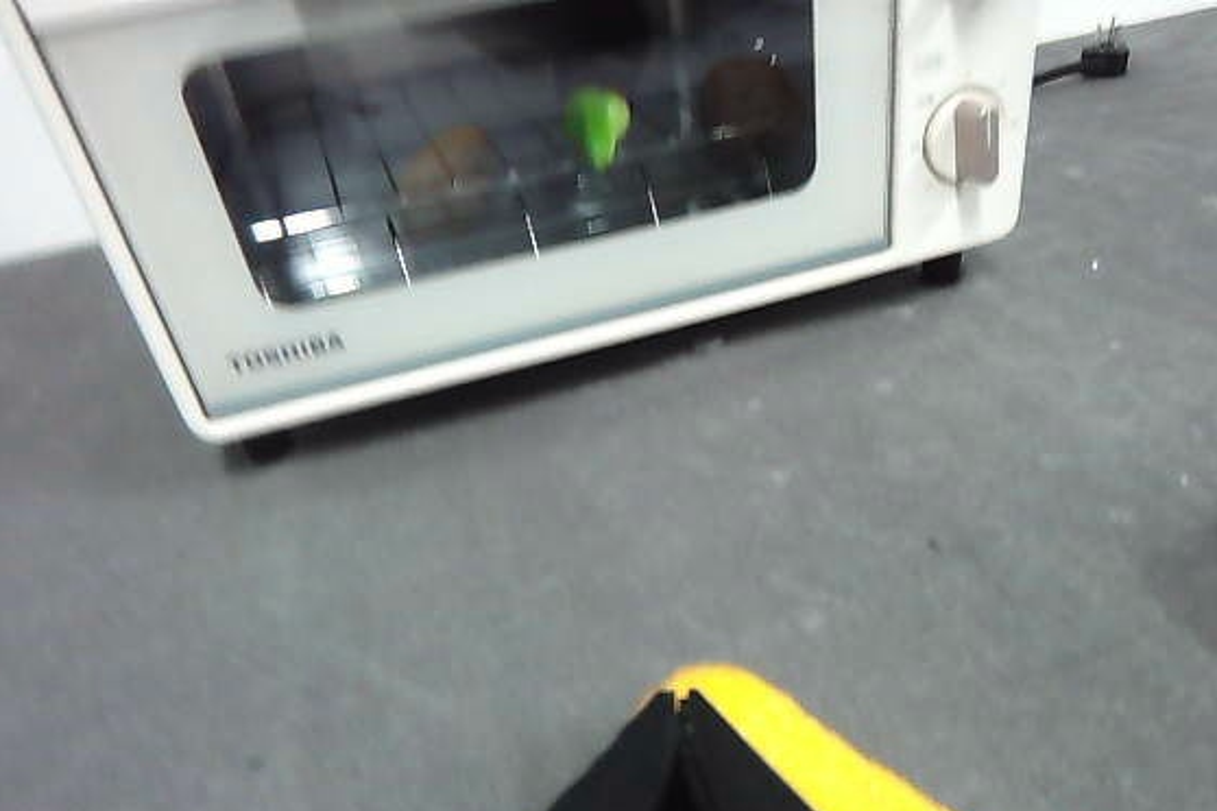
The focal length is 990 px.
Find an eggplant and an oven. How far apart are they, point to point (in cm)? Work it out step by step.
Eggplant: at (600, 120), depth ≈ 37.7 cm
Oven: at (509, 317), depth ≈ 39.7 cm
Gap across the image ≈ 8.0 cm
Depth gap = 39.7 - 37.7 = 2.0 cm
Total distance = sqrt(gap across the image^2 + depth gap^2) = sqrt(8.0^2 + 2.0^2) = 8.2 cm
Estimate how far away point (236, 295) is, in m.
0.355
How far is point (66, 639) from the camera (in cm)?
33.9
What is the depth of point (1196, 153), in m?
0.584
